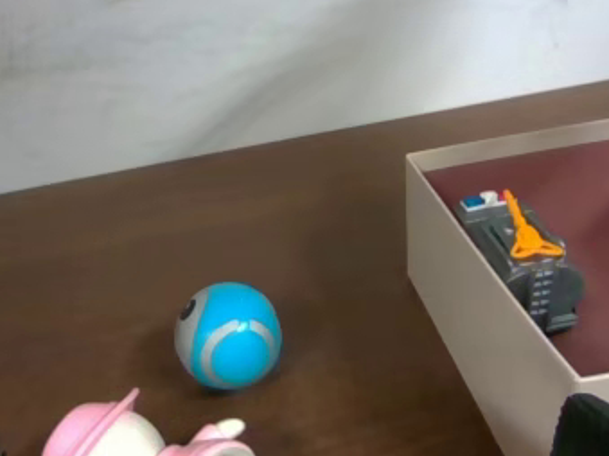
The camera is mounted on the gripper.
Input: Range to the blue ball located at (227, 322)? Measure in inches. Tell me briefly.
Output: 12.0 inches, roughly.
Input: check: width of the blue ball located at (227, 322) < 1 inch? (yes/no)
Output: No.
